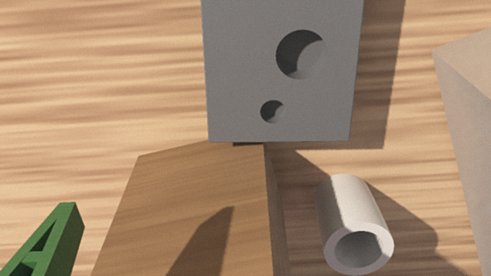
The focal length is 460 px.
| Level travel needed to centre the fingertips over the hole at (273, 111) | 0.7cm |
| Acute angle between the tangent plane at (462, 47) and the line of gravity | 0° |
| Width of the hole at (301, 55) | 2.0cm |
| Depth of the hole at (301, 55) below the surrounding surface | 1.0cm |
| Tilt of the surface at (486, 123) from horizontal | 90° |
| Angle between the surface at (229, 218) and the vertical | 0° |
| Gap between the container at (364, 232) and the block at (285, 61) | 3.1cm |
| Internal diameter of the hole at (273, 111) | 1.1cm |
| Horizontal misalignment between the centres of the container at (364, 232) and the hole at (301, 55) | 8.8cm |
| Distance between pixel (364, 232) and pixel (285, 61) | 9.4cm |
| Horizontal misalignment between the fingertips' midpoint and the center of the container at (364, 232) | 7.6cm |
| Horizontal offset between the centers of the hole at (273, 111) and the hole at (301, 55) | 2.6cm |
